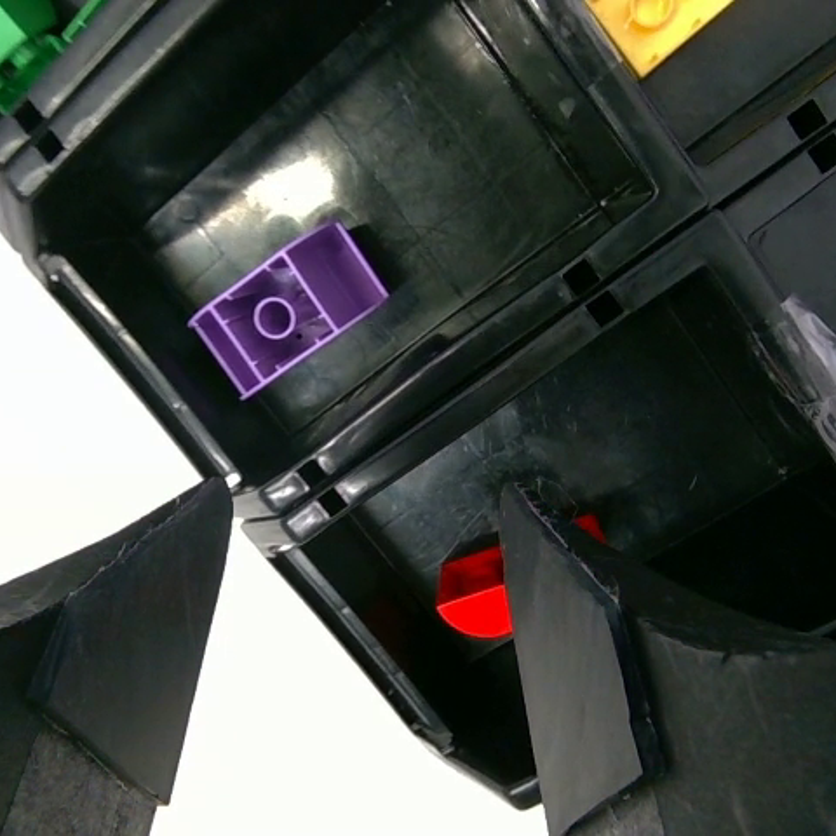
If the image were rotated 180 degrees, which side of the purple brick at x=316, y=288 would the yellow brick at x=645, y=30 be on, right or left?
left
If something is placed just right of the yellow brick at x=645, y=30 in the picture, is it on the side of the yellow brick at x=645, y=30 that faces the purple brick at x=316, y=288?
no
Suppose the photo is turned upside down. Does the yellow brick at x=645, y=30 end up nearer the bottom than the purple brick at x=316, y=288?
yes
